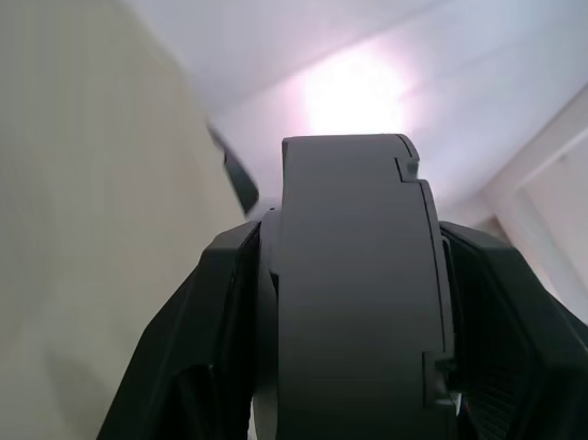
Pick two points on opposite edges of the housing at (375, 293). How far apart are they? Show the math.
Real size ≈ 2.9 cm
Edge pixels: (276, 293), (449, 293)
Size in the image = 449 − 276 = 173 px
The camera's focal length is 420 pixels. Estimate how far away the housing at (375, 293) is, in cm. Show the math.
Distance = focal length × real size ÷ size in the image = 420 × 2.9 ÷ 173 = 7.0 cm
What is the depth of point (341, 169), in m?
0.089
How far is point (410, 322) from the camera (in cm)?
6.9
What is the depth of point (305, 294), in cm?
7.1
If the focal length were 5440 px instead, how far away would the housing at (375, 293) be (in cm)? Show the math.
Distance = focal length × real size ÷ size in the image = 5440 × 2.9 ÷ 173 = 91.2 cm
